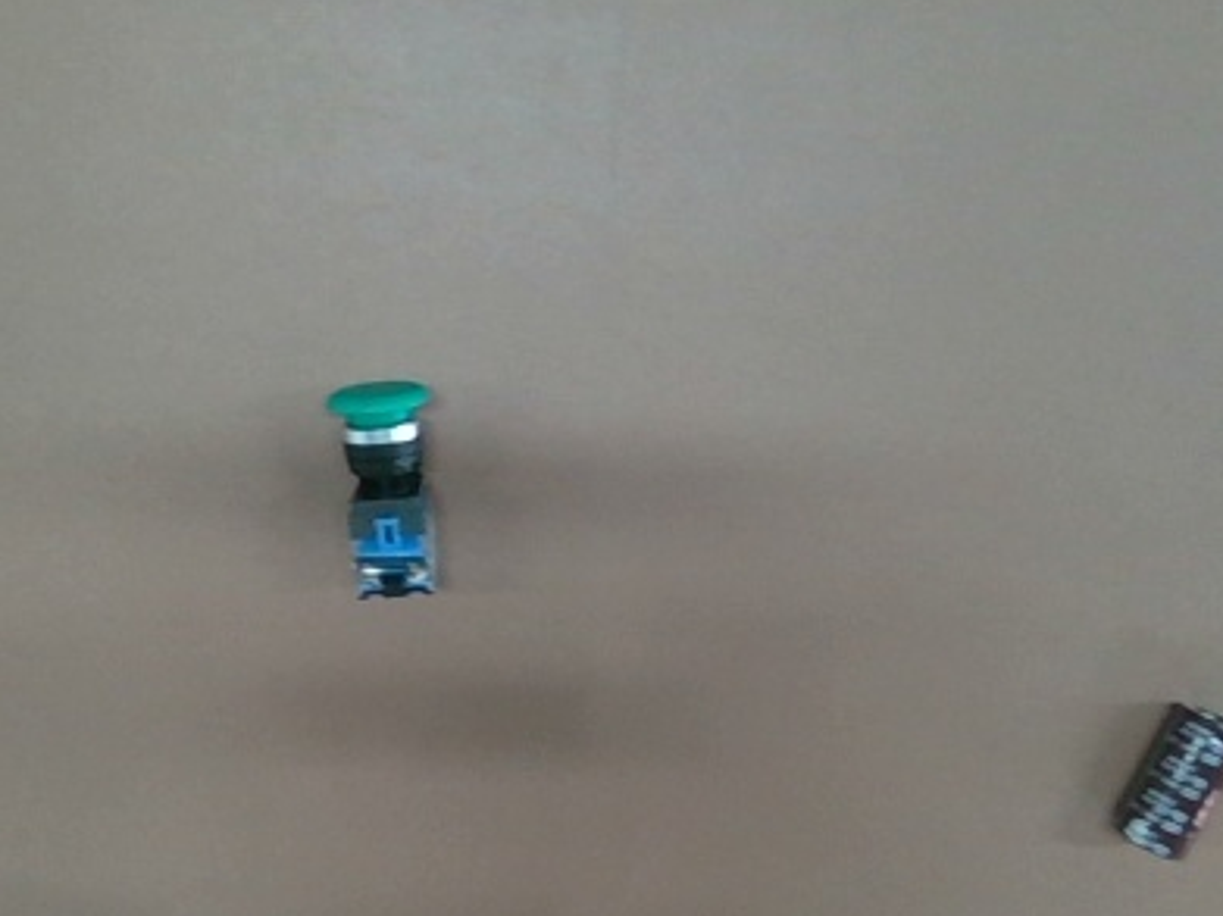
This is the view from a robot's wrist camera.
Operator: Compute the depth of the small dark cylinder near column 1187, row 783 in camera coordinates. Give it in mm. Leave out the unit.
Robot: 501
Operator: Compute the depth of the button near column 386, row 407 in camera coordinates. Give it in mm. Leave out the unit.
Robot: 440
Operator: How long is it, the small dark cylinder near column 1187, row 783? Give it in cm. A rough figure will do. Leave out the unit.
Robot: 6
